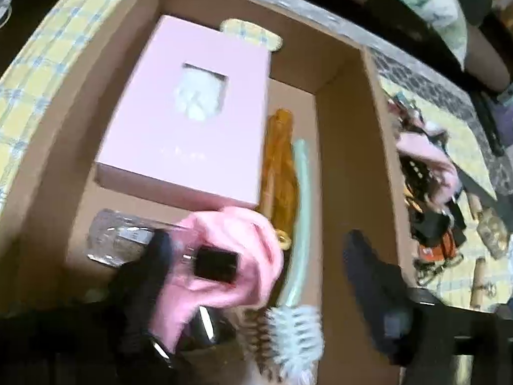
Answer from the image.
Can the hand, opened 6 cm, get around the pink carton?
Answer:
no
Find the distance between the pink carton and the camera. Give it in centimeters. Number only.
Answer:
20.3
Say how far the cardboard box at (x=330, y=122) is from the pink carton at (x=158, y=154). Give it in centimeters. Number only.
Answer:
18.5
